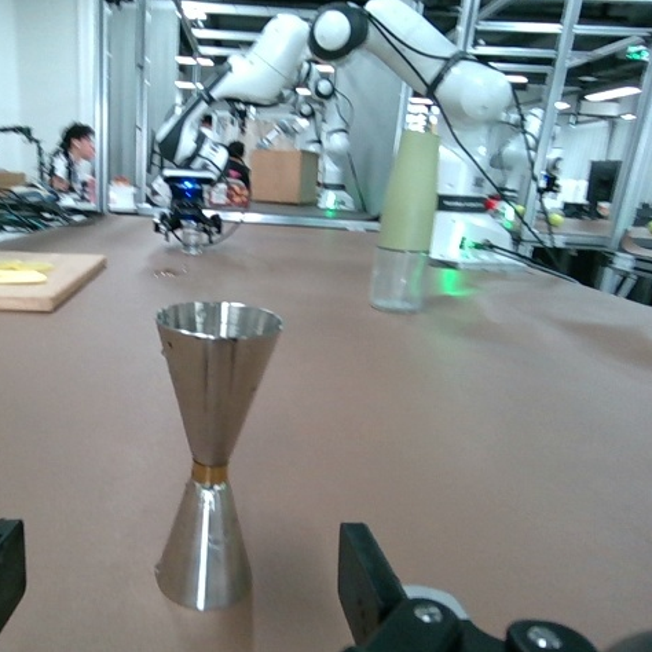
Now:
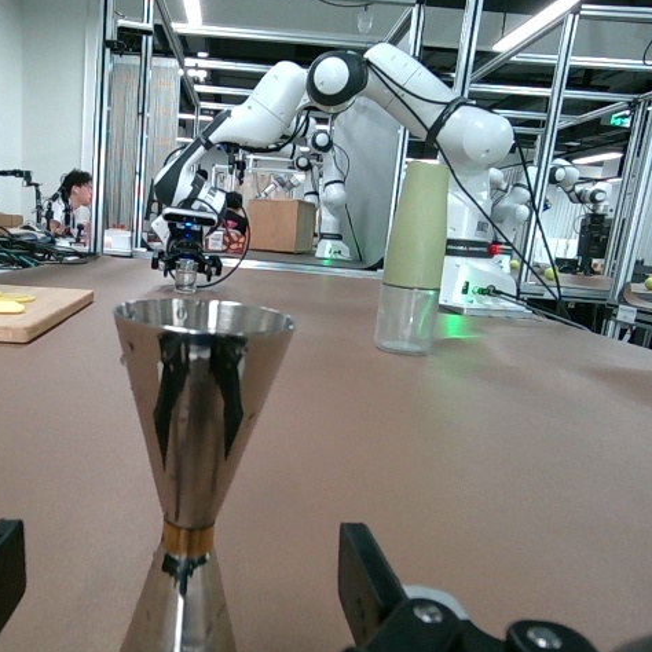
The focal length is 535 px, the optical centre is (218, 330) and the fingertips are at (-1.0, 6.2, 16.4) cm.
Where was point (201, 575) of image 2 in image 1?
[220, 498]
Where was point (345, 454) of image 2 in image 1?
[339, 408]
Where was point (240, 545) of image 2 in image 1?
[248, 478]
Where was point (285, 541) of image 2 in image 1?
[286, 478]
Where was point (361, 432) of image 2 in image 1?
[352, 388]
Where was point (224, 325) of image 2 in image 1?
[233, 327]
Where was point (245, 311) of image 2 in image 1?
[247, 312]
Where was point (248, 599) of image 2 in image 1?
[255, 517]
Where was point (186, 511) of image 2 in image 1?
[209, 454]
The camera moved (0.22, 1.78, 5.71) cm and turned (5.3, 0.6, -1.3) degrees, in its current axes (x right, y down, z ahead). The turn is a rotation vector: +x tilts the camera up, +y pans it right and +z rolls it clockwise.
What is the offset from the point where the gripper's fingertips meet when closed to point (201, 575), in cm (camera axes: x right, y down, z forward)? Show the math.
In image 1: (220, 498)
Lens distortion: small
Corrected for the turn = (220, 498) rotated by (-5.3, -0.6, 1.3) degrees = (210, 554)
Parallax in y = 554 - 575 = -21 px
Pixels from centre = 554 - 330 = 224 px
Depth = (focal length * move down - pixels from centre * move ahead) / parallax = (535 * 1.78 - 224 * 5.71) / (-21) = (952.3 - 1279.04) / (-21) = -326.74 / (-21) = 15.6 cm
Right of the camera = (x - centre x) * depth / focal length = (201 - 218) * 15.6 / 535 = -0.5 cm
Down from the camera = (y - centre y) * depth / focal length = (575 - 330) * 15.6 / 535 = 7.1 cm
From the fingertips = (right, down, depth) - fingertips = (-0.5, 7.1, 15.6) - (-1.0, 6.2, 16.4) = (0.5, 0.9, -0.8) cm
Between the fingers? yes
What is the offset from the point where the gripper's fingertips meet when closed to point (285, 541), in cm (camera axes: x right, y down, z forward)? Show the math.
In image 1: (286, 478)
Lens distortion: small, but the parallax is too slight for a reliable depth
Depth by eye: about 24.0 cm
Right of the camera = (x - centre x) * depth / focal length = (285 - 218) * 24.0 / 535 = 3.0 cm
Down from the camera = (y - centre y) * depth / focal length = (541 - 330) * 24.0 / 535 = 9.5 cm
From the fingertips = (right, down, depth) - fingertips = (3.0, 9.5, 24.0) - (-1.0, 6.2, 16.4) = (4.0, 3.3, 7.6) cm
Between the fingers? no
